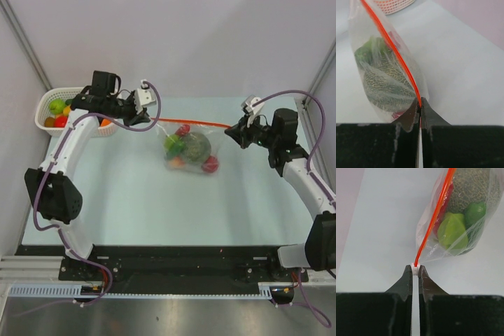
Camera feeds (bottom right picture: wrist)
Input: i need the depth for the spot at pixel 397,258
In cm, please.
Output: 41.4 cm
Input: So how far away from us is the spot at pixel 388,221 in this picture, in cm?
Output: 43.8 cm
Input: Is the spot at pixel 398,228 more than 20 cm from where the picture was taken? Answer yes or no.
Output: Yes
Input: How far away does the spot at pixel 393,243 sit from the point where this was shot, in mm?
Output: 424 mm
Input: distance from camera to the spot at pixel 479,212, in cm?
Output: 21.4 cm
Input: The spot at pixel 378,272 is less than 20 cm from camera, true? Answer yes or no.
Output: No
